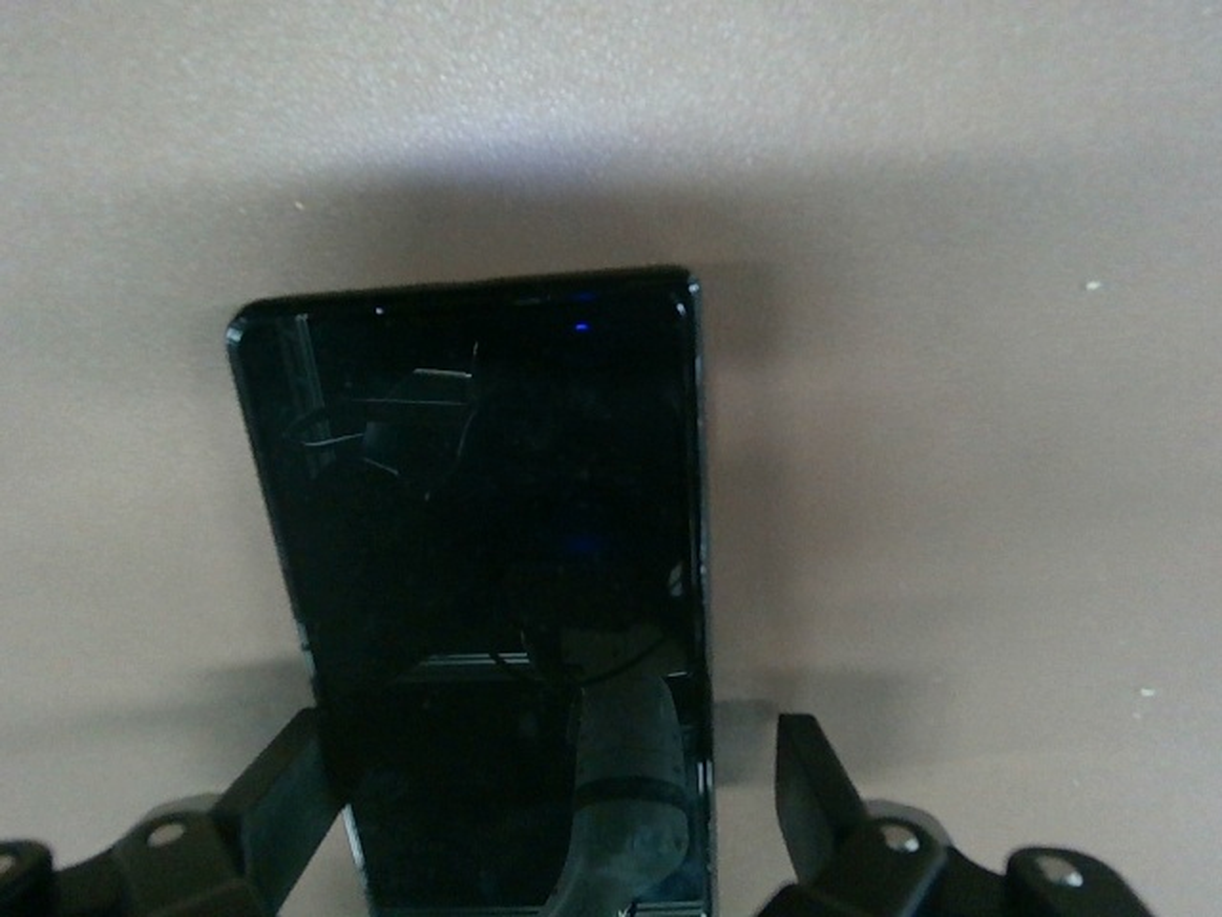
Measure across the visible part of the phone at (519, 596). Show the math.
Physical size ~ 6.7 cm
Endpoints: (292, 604), (704, 590)
Size in pixels = sqrt((704 - 292)**2 + (604 - 590)**2) = 412 px
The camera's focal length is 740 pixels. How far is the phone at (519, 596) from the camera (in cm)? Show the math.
Distance = focal length * physical size / size in pixels = 740 * 6.7 / 412 = 12.0 cm
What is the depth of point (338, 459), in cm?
11.1
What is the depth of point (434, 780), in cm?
13.1
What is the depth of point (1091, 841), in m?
0.17
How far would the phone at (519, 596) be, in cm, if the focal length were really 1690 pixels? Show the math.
Distance = focal length * physical size / size in pixels = 1690 * 6.7 / 412 = 27.5 cm
